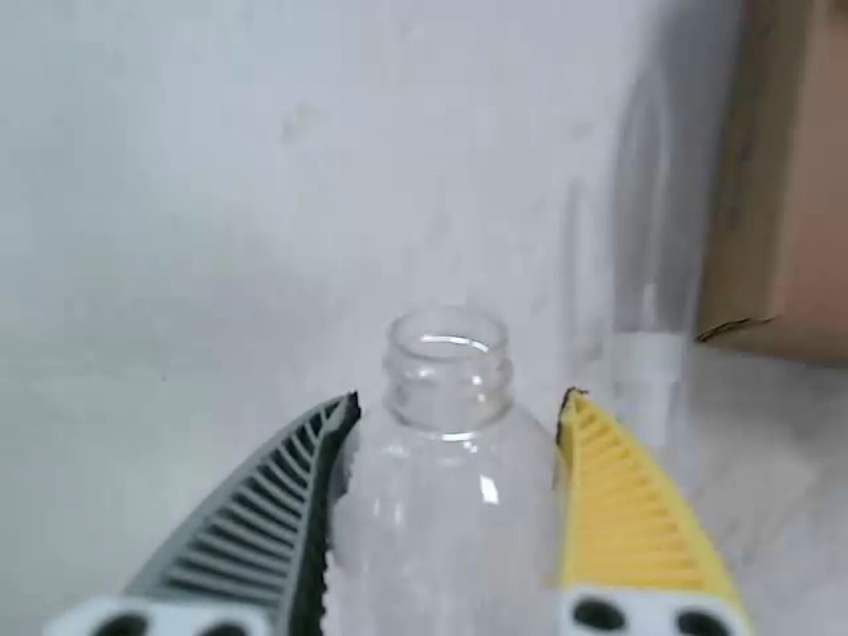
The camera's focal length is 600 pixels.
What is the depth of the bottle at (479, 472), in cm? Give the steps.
Physical span ≈ 4.2 cm
Opposite edges: (335, 470), (564, 474)
Span in the image = √((564 − 335)² + (474 − 470)²) = 229 px
Distance from the camera = focal length × physical span / span in the image = 600 × 4.2 / 229 = 11.0 cm
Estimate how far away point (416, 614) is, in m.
0.10
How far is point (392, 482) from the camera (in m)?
0.10
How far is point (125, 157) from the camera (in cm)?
21.7
